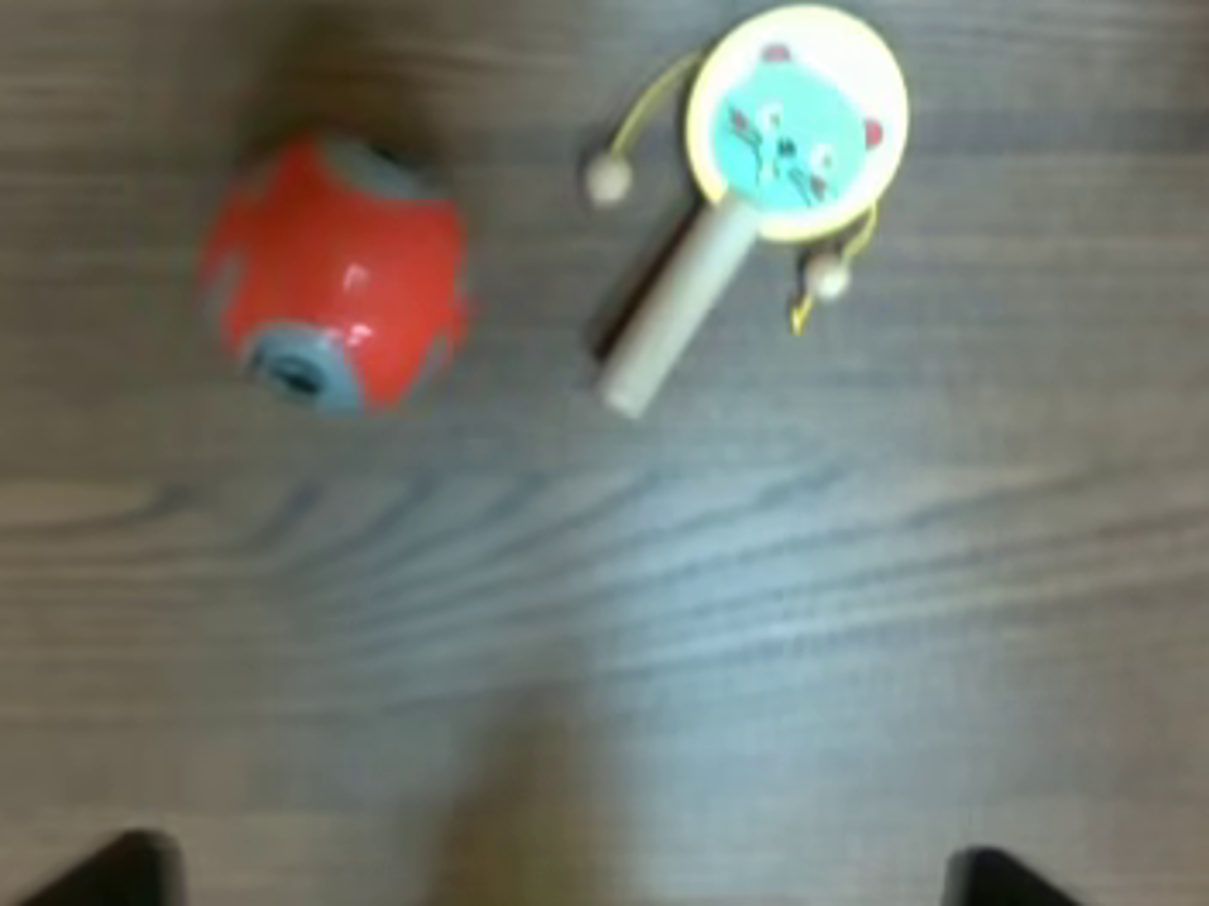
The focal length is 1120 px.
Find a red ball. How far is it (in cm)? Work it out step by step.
Position in the image: (331, 265)
Opposite edges: (224, 213), (458, 343)
Size in pixels = sqrt((458 - 224)**2 + (343 - 213)**2) = 268 px
True size ~ 5.5 cm
Depth = focal length * true size / size in pixels = 1120 * 5.5 / 268 = 23.0 cm
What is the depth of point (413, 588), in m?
0.320
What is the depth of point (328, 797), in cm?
35.7
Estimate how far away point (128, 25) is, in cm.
25.1
